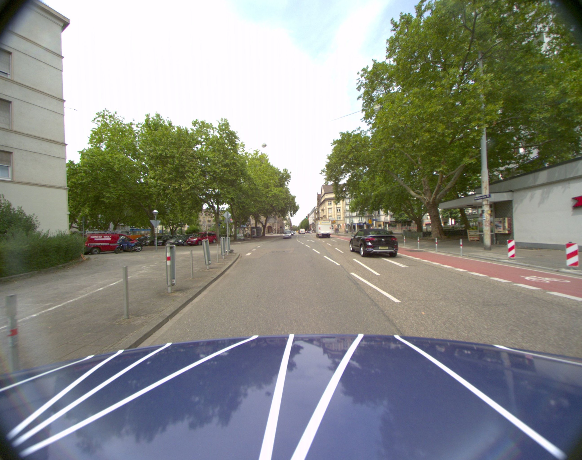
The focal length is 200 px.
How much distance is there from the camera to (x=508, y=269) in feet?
24.1

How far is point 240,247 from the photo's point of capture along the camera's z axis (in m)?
20.4

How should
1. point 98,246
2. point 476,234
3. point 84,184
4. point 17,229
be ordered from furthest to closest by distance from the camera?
point 84,184 → point 98,246 → point 476,234 → point 17,229

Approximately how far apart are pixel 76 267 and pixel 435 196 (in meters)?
25.6

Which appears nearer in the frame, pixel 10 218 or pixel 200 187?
pixel 10 218

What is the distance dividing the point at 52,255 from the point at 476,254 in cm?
1942

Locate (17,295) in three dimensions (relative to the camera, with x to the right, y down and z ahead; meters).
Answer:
(-7.36, 1.69, 5.48)

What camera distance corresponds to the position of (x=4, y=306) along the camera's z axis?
4.72 metres

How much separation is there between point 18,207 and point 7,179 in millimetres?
1659

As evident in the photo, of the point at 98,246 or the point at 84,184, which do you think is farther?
the point at 84,184

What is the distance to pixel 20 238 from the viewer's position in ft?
23.8

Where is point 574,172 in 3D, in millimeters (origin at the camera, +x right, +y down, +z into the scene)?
(13266, -2819, 9587)

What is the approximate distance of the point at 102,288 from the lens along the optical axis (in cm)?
606

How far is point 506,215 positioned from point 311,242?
14.9 metres

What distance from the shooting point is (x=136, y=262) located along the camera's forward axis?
11.0 m

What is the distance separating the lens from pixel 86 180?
27.1m

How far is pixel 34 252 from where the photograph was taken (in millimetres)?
7309

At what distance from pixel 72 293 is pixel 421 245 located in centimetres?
1971

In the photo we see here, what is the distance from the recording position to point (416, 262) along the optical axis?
355 inches

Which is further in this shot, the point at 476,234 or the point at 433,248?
the point at 476,234

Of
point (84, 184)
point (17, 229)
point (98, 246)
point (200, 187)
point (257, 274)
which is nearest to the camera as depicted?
point (257, 274)

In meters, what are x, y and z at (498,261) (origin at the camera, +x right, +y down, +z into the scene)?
(9.03, 1.27, 8.94)

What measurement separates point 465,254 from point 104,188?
43.1m
